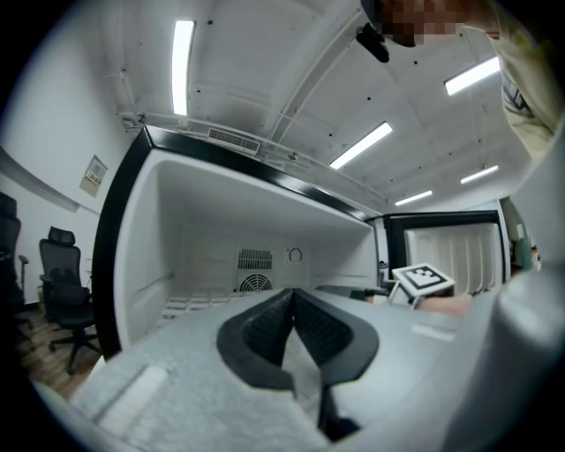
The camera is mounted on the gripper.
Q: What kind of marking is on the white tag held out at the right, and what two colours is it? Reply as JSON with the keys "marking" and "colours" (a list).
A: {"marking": "square fiducial marker", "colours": ["black", "white"]}
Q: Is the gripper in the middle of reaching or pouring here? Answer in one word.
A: Reaching
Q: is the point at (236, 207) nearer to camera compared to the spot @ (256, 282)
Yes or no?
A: yes
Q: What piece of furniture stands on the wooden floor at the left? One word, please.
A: Chair
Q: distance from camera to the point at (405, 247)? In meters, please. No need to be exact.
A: about 0.2 m
